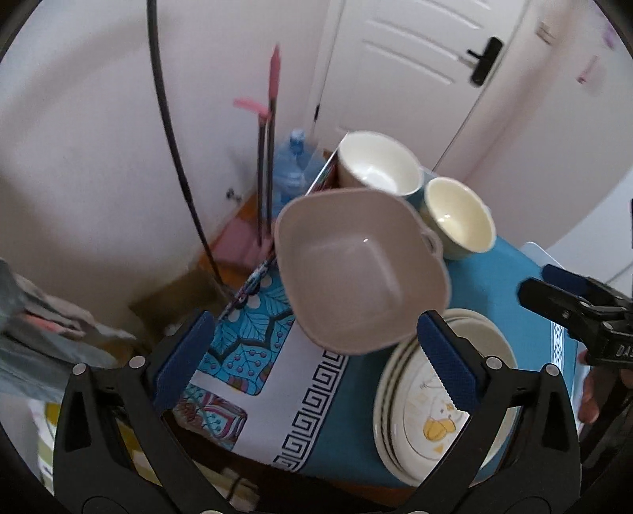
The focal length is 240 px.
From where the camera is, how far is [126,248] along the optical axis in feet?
1.890

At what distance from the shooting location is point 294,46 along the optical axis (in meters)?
0.727

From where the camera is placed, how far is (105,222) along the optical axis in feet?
1.512

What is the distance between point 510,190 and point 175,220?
1.188 metres

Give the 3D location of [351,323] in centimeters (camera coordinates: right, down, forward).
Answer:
(3.5, 7.0, 21.5)

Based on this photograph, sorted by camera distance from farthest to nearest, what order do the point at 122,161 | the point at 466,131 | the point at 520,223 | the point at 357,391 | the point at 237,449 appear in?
the point at 466,131 → the point at 520,223 → the point at 122,161 → the point at 357,391 → the point at 237,449

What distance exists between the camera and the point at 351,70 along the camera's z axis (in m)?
0.945

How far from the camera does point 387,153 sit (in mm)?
314

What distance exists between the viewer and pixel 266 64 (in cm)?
67.8

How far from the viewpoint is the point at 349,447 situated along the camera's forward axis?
0.520 feet

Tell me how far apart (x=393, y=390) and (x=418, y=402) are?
66 mm

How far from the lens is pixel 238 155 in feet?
2.963

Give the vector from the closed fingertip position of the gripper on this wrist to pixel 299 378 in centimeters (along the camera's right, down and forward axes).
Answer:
(-1.2, 7.9, 5.8)

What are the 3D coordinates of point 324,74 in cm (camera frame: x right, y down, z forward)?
(5.4, -88.1, 100.8)

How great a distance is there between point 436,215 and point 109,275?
2.755 feet

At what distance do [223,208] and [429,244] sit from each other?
3.142 ft

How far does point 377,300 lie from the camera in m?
0.232

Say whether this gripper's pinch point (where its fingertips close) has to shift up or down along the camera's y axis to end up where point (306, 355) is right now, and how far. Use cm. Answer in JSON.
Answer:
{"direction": "down", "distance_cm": 6.1}

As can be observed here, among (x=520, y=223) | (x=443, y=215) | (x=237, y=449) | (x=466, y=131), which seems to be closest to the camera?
(x=237, y=449)

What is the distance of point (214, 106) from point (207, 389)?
2.468ft

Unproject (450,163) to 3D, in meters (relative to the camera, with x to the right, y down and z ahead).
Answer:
(0.717, -0.443, 1.070)

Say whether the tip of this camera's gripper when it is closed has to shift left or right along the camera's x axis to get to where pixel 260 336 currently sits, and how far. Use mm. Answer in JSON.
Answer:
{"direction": "left", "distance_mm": 47}

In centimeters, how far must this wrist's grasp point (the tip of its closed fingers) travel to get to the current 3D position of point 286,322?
9.3

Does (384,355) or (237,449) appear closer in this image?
(237,449)

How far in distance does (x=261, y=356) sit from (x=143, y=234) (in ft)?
2.206

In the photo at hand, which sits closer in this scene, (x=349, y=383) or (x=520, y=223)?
(x=349, y=383)

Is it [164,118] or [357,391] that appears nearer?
[357,391]
